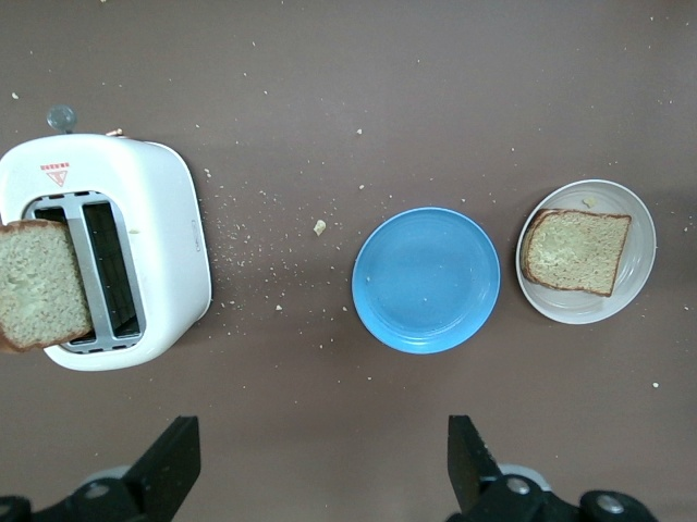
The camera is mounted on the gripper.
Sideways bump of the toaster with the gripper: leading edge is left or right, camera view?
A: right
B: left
B: left

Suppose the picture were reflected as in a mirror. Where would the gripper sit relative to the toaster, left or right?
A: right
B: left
B: left

